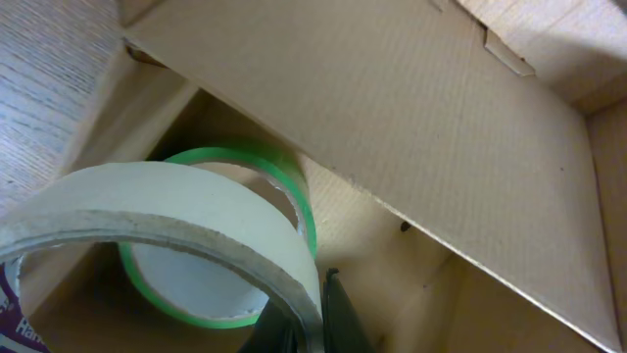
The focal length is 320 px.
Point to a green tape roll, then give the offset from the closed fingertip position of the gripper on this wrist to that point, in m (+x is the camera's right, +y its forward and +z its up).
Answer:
(301, 200), offset (-0.004, 0.047, 0.024)

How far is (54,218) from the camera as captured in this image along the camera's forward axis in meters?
0.06

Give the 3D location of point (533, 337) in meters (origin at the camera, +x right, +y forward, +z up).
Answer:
(0.096, 0.135, -0.070)

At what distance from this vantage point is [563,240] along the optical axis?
0.408 ft

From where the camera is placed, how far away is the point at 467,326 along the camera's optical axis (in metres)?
0.17

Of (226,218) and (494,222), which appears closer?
(226,218)

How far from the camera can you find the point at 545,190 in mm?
133

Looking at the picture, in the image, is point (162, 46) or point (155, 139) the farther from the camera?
point (155, 139)

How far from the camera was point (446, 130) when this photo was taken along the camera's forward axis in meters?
0.12

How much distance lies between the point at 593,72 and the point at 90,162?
235mm

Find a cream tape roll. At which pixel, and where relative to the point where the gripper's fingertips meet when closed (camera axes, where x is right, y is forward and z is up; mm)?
(177, 210), offset (-27, -29, 28)

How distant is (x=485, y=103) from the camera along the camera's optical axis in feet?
0.46

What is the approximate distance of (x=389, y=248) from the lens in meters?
0.21

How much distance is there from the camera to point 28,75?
0.17 m

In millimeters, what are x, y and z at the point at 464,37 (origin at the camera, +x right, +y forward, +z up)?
(76, 156, 68)

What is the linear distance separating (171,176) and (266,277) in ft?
0.11

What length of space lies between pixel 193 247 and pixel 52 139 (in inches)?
6.73

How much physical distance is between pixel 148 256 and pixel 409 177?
11.8cm
